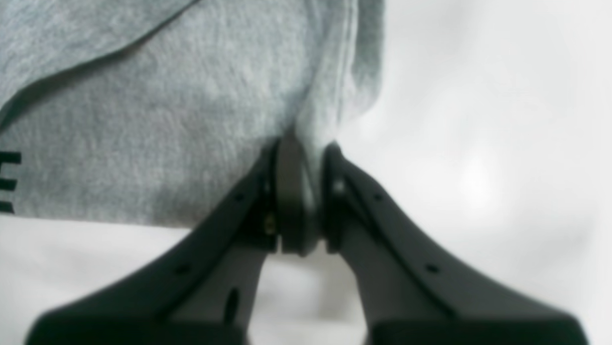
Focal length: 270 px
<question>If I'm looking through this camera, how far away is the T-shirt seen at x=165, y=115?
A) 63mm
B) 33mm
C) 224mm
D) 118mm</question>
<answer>D</answer>
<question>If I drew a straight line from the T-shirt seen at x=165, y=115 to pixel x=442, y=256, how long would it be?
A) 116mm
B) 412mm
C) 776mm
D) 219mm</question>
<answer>A</answer>
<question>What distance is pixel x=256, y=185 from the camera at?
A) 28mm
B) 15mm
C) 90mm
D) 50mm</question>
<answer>C</answer>
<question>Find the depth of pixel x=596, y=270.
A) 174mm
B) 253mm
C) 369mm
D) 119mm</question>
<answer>D</answer>
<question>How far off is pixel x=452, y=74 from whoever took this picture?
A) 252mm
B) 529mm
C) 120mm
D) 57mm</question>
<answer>C</answer>
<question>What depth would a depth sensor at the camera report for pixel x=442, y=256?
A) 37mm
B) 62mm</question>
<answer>B</answer>
